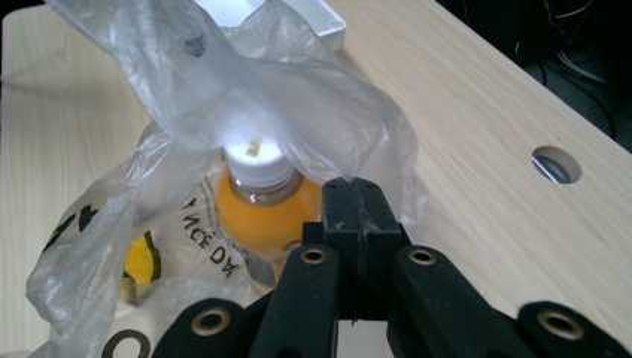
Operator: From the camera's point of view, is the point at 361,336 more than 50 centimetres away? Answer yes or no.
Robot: No
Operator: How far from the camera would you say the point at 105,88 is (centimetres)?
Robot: Somewhere near 38.9 centimetres.
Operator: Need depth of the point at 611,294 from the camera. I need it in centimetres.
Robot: Looks like 26.9 centimetres.
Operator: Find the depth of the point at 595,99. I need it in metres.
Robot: I'd say 1.322 metres.
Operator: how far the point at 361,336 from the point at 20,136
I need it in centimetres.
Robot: Somewhere around 40.2 centimetres.
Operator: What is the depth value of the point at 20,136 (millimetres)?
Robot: The depth is 347 millimetres.
